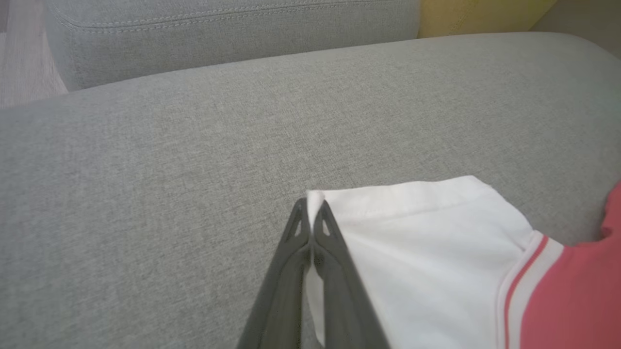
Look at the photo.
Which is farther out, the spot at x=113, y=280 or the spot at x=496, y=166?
the spot at x=496, y=166
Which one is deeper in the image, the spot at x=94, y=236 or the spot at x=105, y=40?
the spot at x=105, y=40
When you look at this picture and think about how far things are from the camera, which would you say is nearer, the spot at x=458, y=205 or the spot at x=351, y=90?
the spot at x=458, y=205
